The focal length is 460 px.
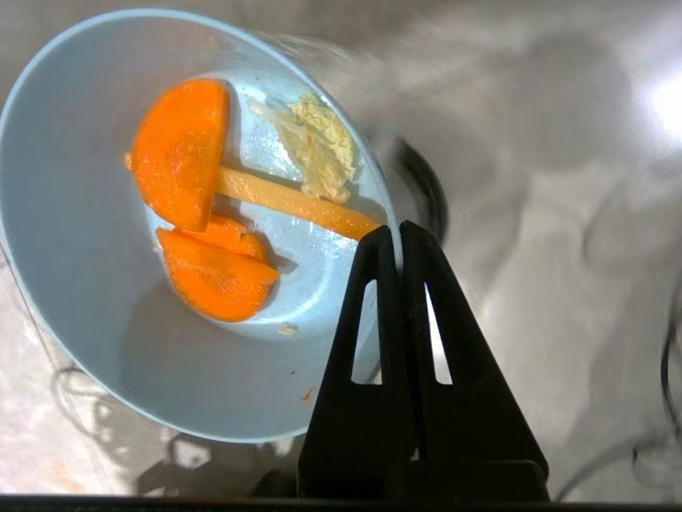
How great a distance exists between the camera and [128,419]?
32.21 inches

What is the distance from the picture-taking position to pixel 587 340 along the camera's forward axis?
536 mm

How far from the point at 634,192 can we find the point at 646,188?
0.013 metres

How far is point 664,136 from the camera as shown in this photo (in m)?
0.471

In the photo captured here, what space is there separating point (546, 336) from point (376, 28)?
432 mm

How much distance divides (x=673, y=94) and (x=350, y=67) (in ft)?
1.189

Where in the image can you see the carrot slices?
(187, 199)

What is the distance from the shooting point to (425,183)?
0.571 m

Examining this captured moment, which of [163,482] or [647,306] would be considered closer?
[647,306]

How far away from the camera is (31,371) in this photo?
87.8cm

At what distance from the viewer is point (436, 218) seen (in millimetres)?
573

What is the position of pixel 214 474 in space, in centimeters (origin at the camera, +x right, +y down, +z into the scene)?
(-21.4, 37.1, 78.2)

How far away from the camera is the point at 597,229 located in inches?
20.09

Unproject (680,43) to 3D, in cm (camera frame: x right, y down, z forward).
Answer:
(34.7, -21.8, 45.1)

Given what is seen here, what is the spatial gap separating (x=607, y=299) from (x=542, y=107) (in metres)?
0.235

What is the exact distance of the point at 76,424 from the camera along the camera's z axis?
34.17 inches

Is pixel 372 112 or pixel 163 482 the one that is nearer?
pixel 372 112
